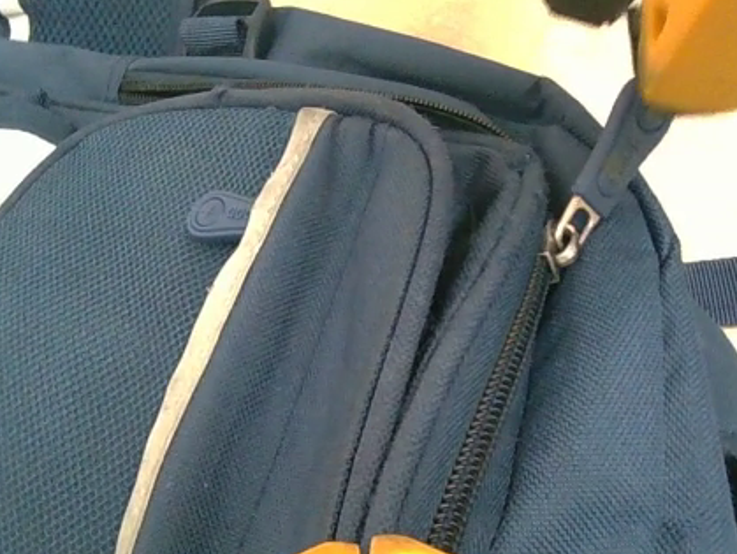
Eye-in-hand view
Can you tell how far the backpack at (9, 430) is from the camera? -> 143 mm.
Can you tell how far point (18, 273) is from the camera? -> 163 mm.
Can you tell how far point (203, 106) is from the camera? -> 182 mm.
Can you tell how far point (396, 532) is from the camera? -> 117 mm.
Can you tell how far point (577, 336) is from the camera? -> 144 mm.
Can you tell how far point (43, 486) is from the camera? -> 137 mm.
